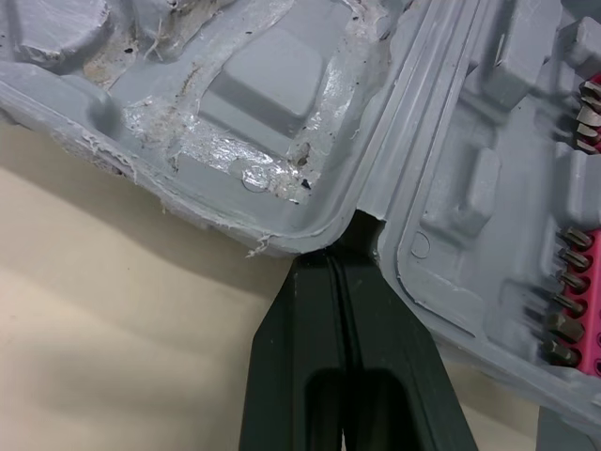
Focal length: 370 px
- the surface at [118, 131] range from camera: 0.086 m.
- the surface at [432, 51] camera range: 0.116 m.
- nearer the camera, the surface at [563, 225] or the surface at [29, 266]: The surface at [29, 266].
